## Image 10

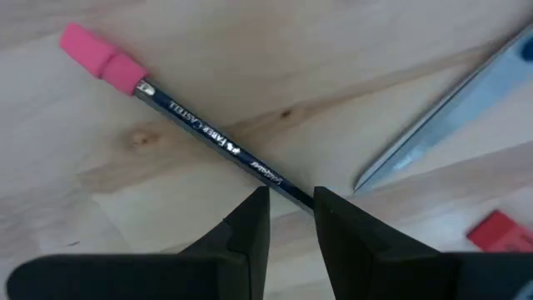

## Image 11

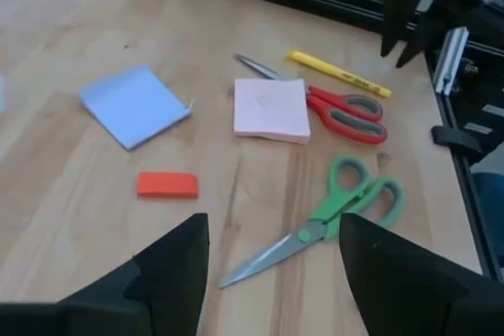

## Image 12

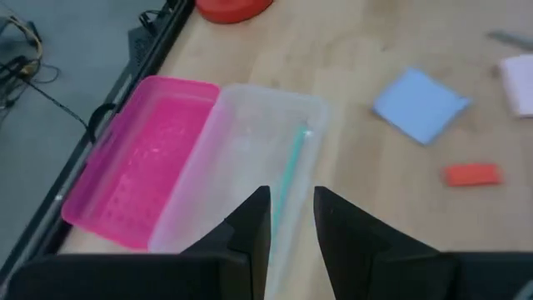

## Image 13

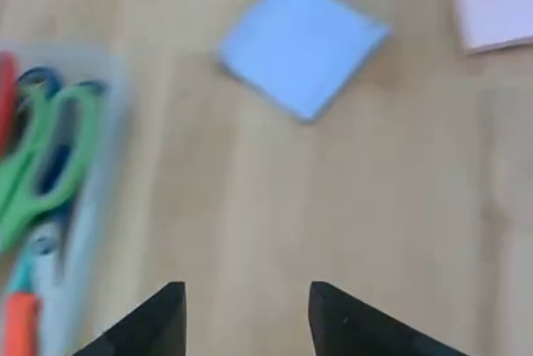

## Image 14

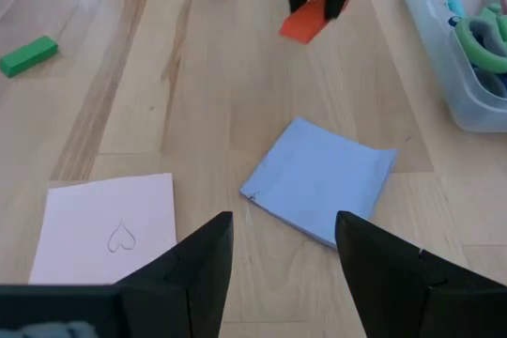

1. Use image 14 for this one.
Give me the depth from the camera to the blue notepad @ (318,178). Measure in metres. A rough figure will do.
About 0.20 m
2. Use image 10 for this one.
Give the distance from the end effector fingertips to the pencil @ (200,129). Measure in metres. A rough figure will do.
About 0.05 m
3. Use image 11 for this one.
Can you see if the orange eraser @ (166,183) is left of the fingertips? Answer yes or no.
Yes
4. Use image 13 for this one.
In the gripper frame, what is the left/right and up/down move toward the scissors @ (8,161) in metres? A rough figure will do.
0.13 m to the left; 0.01 m up
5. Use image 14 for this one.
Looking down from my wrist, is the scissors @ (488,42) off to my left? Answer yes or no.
No
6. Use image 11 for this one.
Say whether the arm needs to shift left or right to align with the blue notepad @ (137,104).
Left
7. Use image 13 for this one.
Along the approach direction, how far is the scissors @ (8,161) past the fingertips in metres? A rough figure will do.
About 0.14 m
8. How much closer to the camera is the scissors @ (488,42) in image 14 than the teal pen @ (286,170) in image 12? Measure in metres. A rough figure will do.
0.09 m
